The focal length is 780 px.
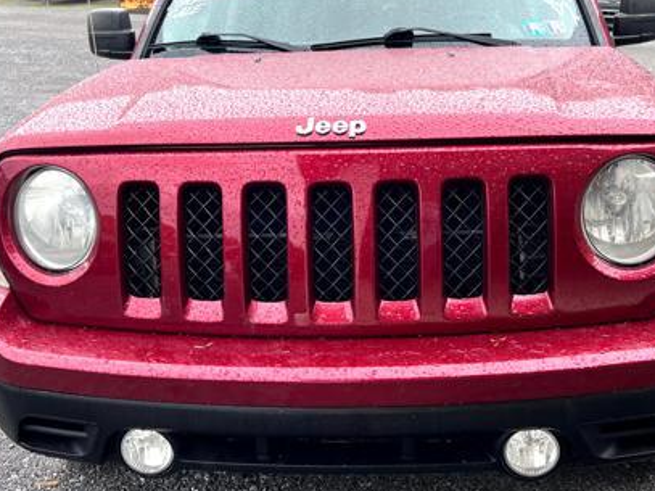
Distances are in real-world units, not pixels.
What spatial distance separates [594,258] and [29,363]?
52.0 inches

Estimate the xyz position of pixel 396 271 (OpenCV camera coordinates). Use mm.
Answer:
(158, 58, 1787)

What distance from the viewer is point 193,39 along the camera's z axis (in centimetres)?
284

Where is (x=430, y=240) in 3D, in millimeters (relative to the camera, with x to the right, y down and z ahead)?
(229, -11, 1731)

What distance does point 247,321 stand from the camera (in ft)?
5.94

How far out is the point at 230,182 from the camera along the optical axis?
176 centimetres

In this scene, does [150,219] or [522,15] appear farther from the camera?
[522,15]

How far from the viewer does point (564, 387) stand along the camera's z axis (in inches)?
67.4

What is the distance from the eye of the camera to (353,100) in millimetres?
1894

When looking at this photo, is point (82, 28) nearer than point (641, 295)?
No

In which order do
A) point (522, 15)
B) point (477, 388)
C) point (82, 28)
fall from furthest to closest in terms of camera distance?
point (82, 28), point (522, 15), point (477, 388)

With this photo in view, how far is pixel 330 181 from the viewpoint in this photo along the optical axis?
5.67 ft

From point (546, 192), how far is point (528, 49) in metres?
0.93

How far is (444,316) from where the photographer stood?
1.77 meters

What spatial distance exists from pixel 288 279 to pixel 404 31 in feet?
4.02

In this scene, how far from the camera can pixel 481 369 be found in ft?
5.62

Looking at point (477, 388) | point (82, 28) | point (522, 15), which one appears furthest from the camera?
point (82, 28)

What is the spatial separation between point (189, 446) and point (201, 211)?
0.55 meters

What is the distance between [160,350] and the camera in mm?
1834

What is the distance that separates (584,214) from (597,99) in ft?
1.13

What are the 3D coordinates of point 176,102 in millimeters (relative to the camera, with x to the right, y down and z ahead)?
(-388, -368, 2014)

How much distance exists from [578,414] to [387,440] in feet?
1.40
